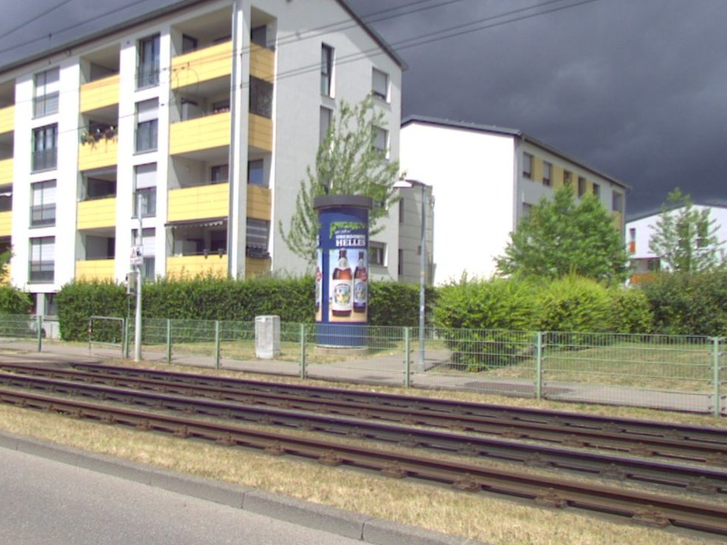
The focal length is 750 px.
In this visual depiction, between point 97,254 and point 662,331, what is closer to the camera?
point 662,331

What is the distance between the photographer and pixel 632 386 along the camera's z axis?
47.2 feet

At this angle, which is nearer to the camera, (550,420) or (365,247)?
(550,420)

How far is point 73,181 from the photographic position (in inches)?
1342

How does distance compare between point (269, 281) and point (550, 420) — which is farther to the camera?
point (269, 281)

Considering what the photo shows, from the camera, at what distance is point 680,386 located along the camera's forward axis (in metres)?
14.3

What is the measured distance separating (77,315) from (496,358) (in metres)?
18.1

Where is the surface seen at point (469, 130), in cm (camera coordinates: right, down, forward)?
(573, -764, 4283)

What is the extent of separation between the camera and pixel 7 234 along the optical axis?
1467 inches

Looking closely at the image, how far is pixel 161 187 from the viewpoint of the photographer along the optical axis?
100 ft

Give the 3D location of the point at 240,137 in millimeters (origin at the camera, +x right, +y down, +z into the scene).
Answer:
(-4742, -5034, 28405)

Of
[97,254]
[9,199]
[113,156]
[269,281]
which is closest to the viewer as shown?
[269,281]

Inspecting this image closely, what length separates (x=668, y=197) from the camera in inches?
1821

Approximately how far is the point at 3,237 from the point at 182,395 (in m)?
30.6

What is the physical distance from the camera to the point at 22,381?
13603 mm

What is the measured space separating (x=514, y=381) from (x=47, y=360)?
10798 mm

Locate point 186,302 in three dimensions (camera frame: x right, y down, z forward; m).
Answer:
(-6.05, 1.00, 25.03)

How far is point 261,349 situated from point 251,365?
215 cm

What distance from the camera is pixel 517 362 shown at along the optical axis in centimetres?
1713

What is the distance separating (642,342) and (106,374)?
1420 cm

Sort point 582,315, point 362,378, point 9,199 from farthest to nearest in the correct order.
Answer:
1. point 9,199
2. point 582,315
3. point 362,378

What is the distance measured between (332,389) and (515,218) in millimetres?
29885

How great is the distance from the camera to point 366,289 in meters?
19.7
